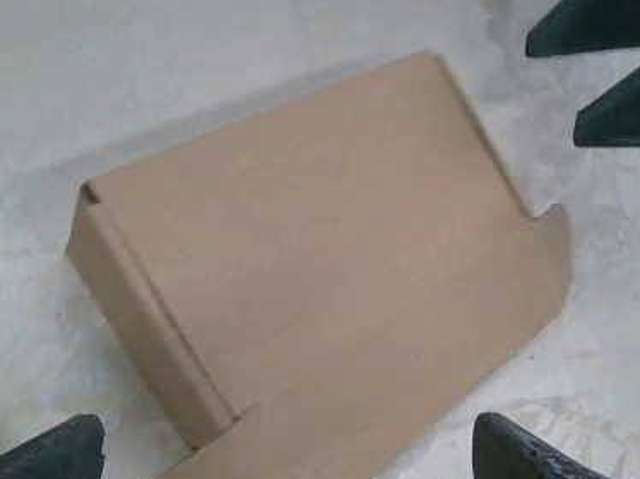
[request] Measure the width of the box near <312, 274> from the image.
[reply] Approximately 13.8 cm.
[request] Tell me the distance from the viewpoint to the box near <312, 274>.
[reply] Somewhere near 24.5 cm.
